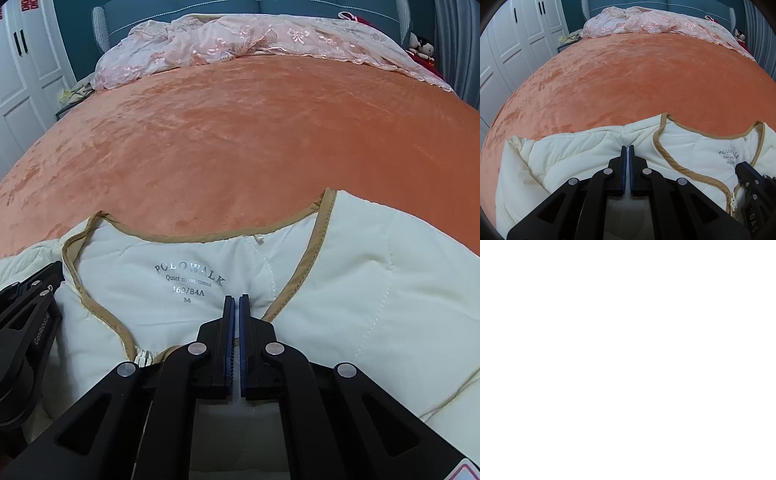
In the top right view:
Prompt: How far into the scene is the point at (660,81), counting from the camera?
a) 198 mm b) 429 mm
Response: a

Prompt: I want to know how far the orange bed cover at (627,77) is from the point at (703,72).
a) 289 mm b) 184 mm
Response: b

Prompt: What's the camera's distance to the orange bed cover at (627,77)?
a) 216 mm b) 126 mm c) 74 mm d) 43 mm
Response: a

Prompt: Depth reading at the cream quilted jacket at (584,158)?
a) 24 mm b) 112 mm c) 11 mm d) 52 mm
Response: b

